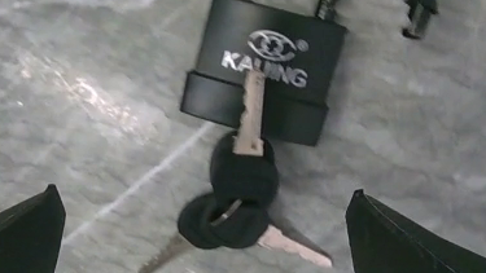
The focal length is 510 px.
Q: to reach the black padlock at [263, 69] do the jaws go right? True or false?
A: true
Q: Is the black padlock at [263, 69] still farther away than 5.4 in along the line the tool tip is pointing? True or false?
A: false
